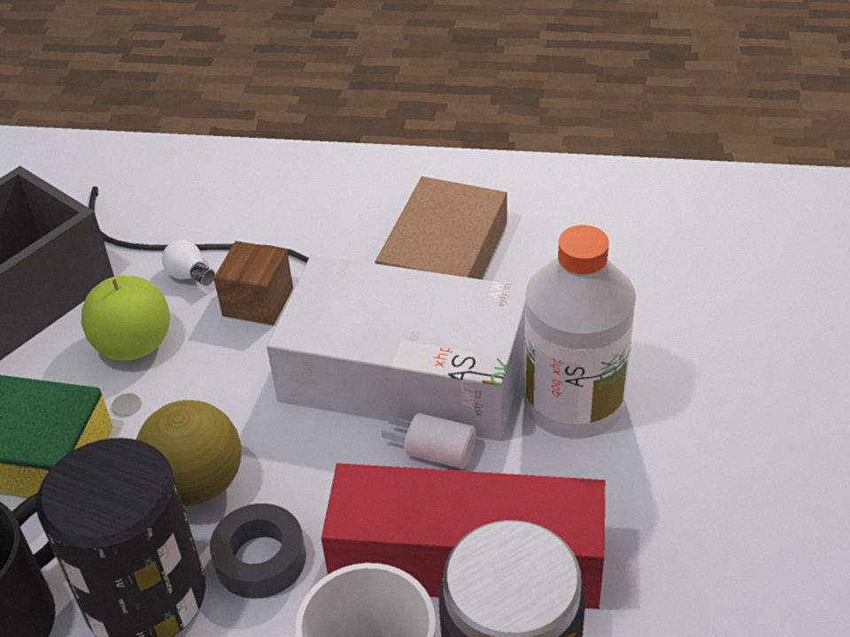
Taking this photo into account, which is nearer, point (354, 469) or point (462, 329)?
point (354, 469)

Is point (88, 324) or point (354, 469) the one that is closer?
point (354, 469)

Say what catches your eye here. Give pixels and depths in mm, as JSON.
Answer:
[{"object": "block", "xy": [447, 510], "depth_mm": 713}, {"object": "cube", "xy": [253, 282], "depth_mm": 875}]

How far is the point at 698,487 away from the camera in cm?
78.3

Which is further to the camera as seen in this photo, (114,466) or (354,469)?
(354,469)

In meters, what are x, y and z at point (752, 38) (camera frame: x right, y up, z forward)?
(0.625, 0.535, 2.364)

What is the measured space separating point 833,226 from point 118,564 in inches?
23.39

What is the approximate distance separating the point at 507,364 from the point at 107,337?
27.7 cm

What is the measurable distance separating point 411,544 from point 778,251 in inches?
15.84

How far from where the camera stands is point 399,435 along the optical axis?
0.806 m

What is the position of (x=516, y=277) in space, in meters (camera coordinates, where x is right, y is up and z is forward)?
(0.069, 0.031, 0.926)

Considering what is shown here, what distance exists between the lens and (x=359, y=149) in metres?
1.044

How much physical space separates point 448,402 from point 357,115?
1512mm

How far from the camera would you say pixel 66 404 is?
802 millimetres

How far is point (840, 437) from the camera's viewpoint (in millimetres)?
806

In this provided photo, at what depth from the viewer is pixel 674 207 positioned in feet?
3.194

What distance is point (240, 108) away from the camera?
227.9 cm

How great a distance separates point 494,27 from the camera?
243.0cm
